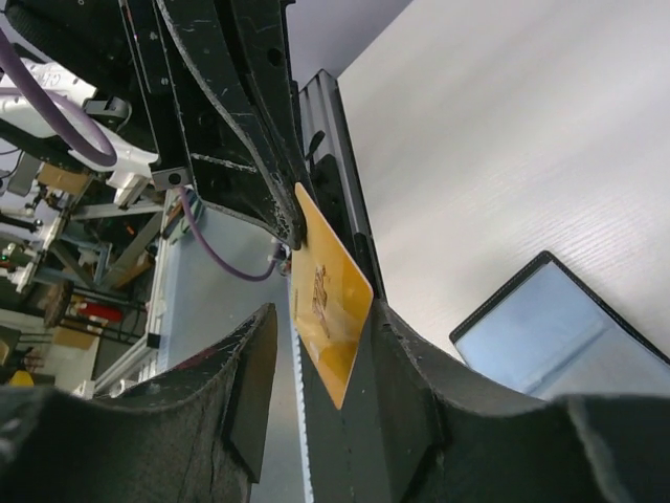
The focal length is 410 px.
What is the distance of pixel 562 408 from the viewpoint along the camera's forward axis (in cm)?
3.4

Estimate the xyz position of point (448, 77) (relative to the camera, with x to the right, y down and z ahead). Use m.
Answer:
(0.128, -0.200, 0.458)

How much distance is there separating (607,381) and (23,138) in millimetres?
568

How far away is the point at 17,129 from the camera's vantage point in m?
0.421

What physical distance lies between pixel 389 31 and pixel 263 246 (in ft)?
1.189

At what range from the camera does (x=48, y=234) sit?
256.8 cm

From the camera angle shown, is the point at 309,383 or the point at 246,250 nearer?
the point at 309,383

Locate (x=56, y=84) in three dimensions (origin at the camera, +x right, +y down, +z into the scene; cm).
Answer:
(-24.8, -15.2, 36.1)

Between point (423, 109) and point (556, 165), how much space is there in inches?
7.38

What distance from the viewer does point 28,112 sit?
39.2 centimetres

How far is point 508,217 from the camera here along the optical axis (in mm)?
344

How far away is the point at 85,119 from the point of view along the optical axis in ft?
1.053

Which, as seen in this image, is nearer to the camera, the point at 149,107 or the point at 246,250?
the point at 149,107

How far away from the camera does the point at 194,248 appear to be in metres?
0.828

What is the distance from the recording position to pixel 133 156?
0.447 meters

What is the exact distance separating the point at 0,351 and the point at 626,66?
4.434 m

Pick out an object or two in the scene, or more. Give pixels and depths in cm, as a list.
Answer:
- orange-yellow card (330,299): 14.9 cm

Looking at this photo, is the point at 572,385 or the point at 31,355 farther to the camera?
the point at 31,355
